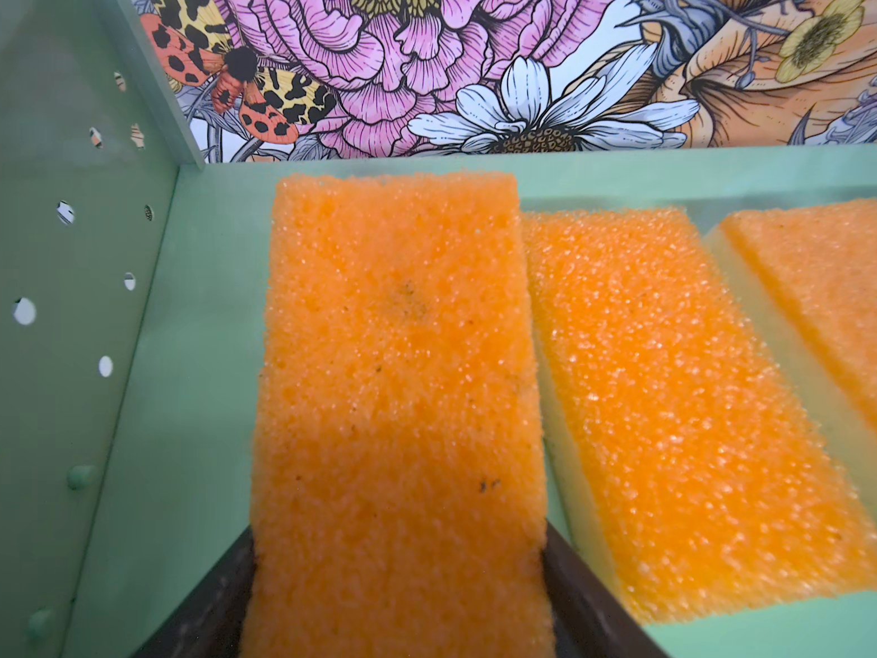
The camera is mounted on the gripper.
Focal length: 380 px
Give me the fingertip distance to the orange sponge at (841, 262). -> The orange sponge at (841, 262) is 180 millimetres away.
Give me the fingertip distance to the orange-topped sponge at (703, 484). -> The orange-topped sponge at (703, 484) is 80 millimetres away.
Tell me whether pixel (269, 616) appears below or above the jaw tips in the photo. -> In the photo, pixel (269, 616) is below the jaw tips.
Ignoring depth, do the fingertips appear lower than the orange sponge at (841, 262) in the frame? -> Yes.
